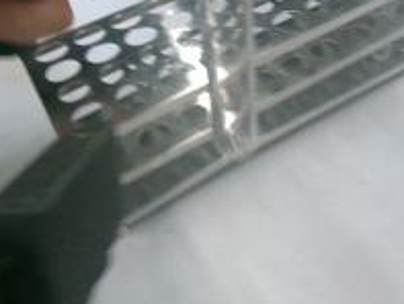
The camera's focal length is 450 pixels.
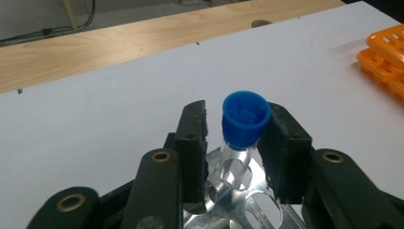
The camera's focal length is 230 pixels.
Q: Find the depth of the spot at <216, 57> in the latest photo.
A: 11.6 in
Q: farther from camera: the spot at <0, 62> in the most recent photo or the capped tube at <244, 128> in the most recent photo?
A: the spot at <0, 62> in the most recent photo
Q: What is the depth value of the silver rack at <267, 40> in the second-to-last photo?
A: 9.1 in
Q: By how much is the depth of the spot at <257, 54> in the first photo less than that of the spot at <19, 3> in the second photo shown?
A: 49.0 in
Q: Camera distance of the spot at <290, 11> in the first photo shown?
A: 9.6 in
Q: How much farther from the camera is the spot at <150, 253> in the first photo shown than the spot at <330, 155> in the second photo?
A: 6.8 in
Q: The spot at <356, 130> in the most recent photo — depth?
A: 9.8 in
